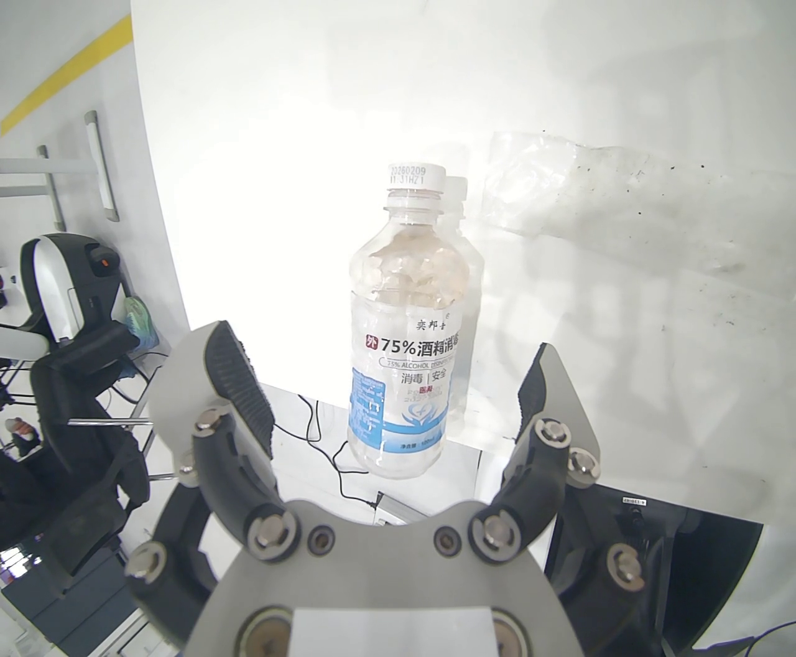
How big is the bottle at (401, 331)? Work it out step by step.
Physical size ~ 17.6 cm
Edge pixels: (385, 477), (421, 163)
Size in pixels = sqrt((421 - 385)**2 + (477 - 163)**2) = 316 px
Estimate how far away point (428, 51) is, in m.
0.151
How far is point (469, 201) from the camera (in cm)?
16.8
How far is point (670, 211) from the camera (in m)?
0.132
